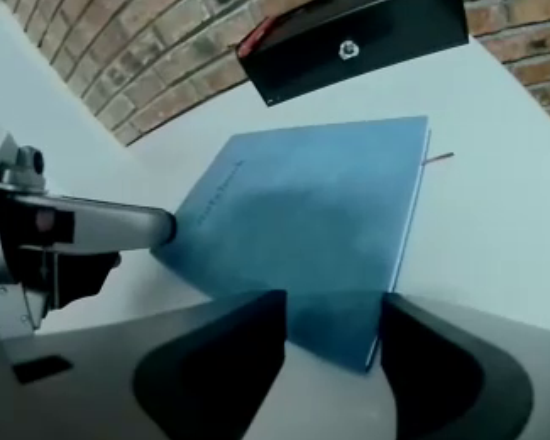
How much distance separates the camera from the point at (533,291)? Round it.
7cm
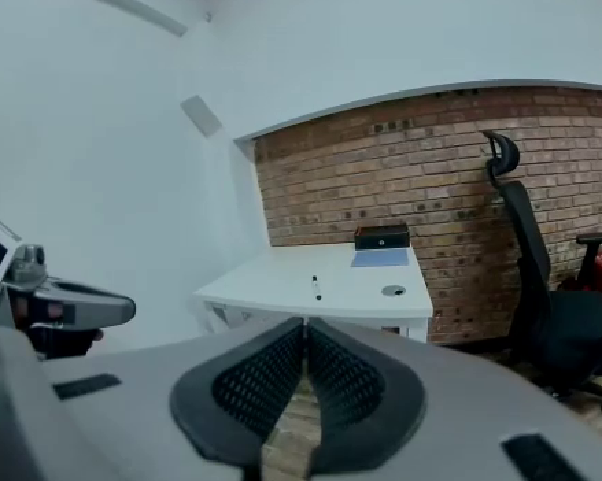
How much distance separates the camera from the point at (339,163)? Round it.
100cm
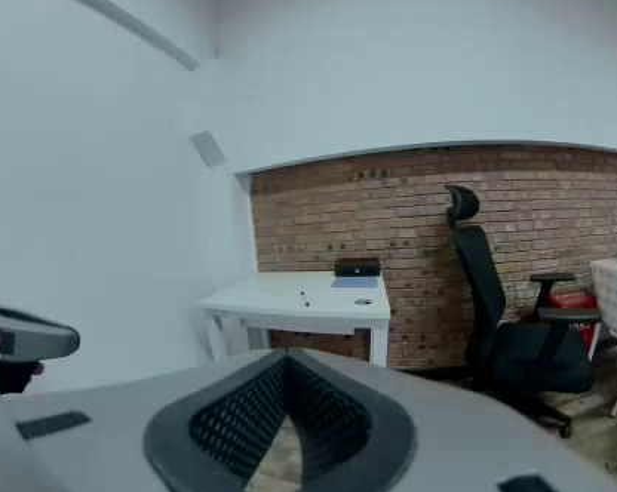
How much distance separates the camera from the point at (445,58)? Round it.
92cm
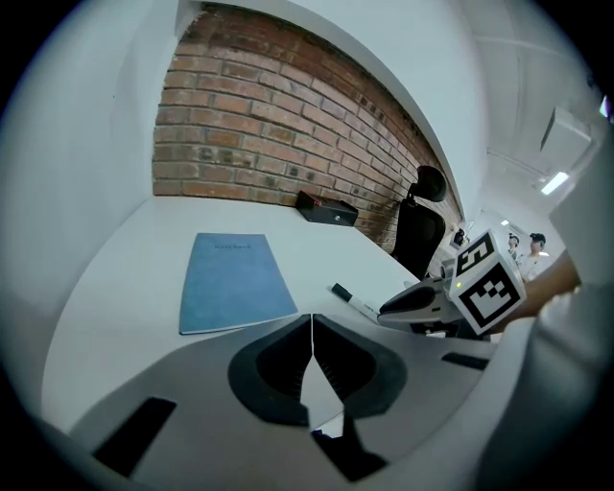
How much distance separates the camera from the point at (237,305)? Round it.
17cm
